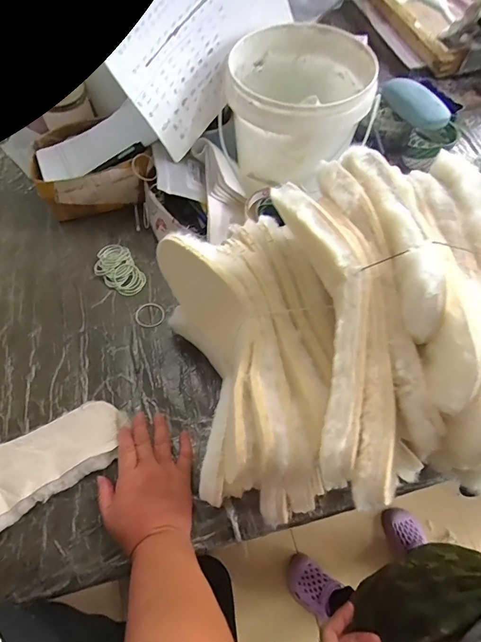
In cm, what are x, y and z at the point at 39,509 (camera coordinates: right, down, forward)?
(-23.5, 22.0, 43.3)

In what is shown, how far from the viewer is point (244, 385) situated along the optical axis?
0.323 meters

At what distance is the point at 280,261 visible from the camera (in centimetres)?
39.9

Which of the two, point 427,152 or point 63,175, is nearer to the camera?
point 63,175

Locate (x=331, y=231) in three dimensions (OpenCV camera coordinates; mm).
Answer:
(71, -69, 288)

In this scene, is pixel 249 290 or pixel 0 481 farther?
pixel 0 481

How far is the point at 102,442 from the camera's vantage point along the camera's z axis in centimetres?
44.8

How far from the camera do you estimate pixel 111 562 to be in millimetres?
405

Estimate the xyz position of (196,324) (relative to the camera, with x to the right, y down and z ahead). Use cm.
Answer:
(-5.4, 0.4, 45.2)

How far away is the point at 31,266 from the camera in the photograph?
596mm

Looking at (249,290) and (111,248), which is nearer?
(249,290)

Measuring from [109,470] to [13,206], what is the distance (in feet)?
1.632

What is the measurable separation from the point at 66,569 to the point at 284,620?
0.863m

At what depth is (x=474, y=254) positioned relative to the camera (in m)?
0.282

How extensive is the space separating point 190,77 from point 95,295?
35.0cm

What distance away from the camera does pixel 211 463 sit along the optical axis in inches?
14.52

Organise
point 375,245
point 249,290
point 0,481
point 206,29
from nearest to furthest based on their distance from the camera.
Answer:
point 375,245 → point 249,290 → point 0,481 → point 206,29

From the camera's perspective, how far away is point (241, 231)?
45.2cm

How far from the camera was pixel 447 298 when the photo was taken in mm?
249

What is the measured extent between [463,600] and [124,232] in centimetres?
69.6

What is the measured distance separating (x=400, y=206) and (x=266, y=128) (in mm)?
278

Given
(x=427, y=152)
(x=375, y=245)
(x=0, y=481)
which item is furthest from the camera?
(x=427, y=152)

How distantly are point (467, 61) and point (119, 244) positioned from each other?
2.720ft
